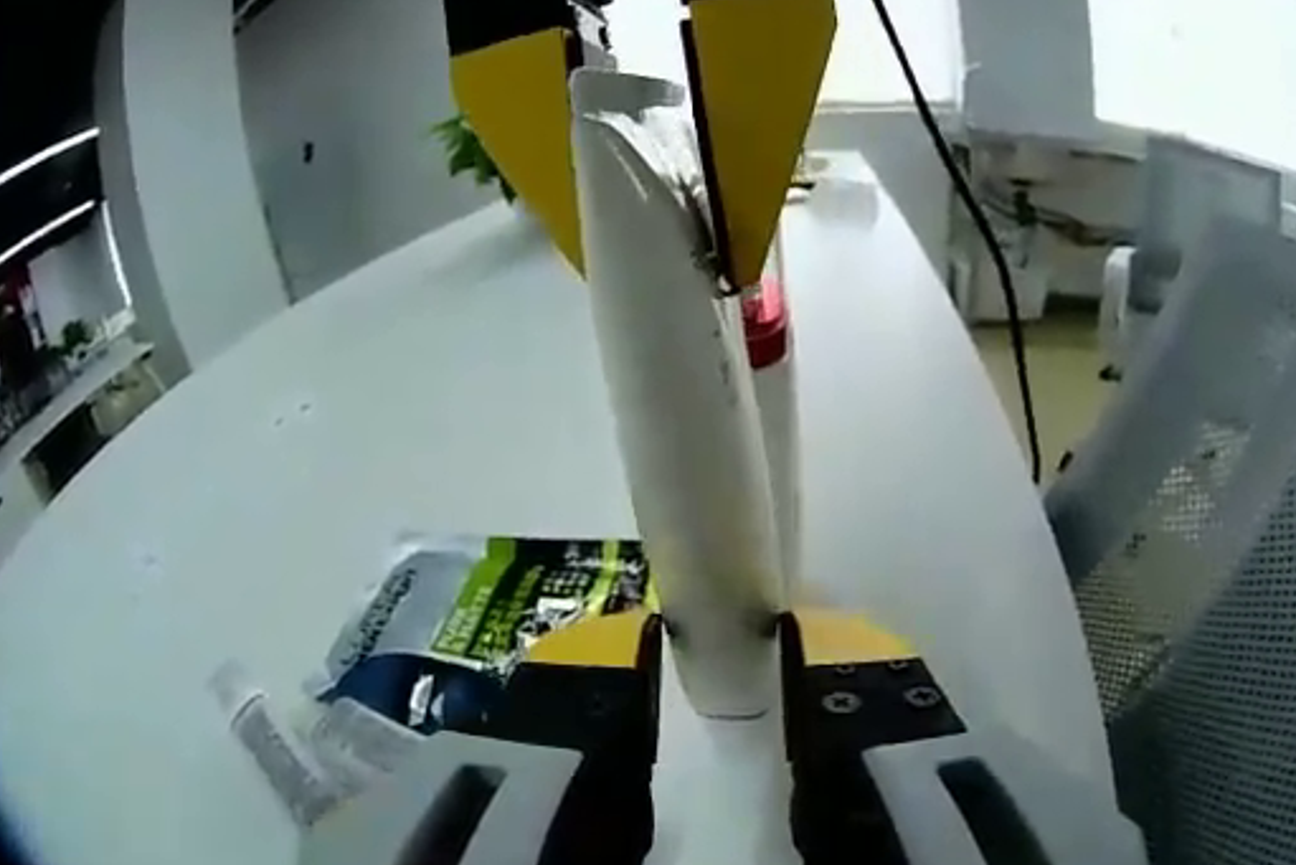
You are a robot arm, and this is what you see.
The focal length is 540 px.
Tell me how far into the scene the white tube located at [665, 333] sits, measured from the camera. Answer in a sentence.
Answer: Seen from the camera, the white tube located at [665, 333] lies at a depth of 8.2 centimeters.
I'm about to grab the white tube located at [665, 333]. How wide is it? Answer in a sentence.
Answer: A gripper closing on the white tube located at [665, 333] needs an opening of about 2.4 centimeters.
How far does the red cap lie from the point of view of this shot? Answer in a sentence.
Answer: The red cap appears at a camera distance of 13.7 centimeters.
